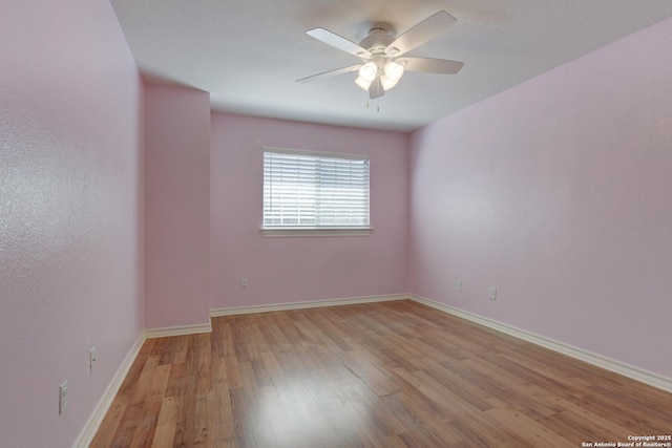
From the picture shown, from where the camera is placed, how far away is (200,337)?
3197 mm

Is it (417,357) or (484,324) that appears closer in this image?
(417,357)

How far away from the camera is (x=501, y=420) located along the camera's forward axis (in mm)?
1812

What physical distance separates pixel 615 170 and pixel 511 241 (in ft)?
3.47

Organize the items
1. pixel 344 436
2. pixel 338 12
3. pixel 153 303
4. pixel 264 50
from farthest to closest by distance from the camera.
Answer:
pixel 153 303 → pixel 264 50 → pixel 338 12 → pixel 344 436

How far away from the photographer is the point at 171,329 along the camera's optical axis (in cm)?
325

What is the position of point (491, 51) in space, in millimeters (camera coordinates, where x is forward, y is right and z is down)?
(2553, 1188, -1312)

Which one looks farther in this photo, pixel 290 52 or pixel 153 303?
pixel 153 303

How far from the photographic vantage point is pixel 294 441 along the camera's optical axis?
1.65 meters

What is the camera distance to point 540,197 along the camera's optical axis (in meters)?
3.01

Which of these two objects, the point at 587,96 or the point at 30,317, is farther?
the point at 587,96

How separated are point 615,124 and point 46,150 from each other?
337cm

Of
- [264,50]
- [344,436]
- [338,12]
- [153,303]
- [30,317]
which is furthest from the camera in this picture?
[153,303]

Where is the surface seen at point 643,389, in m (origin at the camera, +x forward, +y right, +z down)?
(2.14, 1.96, 1.06)

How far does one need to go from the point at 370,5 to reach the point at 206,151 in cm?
210

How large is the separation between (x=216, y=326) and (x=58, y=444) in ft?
7.26

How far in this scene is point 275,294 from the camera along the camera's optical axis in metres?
4.19

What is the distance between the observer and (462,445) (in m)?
1.60

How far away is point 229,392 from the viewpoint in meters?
2.12

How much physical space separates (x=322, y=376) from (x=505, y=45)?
273cm

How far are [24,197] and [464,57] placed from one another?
9.30ft

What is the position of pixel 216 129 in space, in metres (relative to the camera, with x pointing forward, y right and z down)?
(3.97, -1.41, -1.12)

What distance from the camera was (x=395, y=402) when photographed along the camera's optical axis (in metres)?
2.00
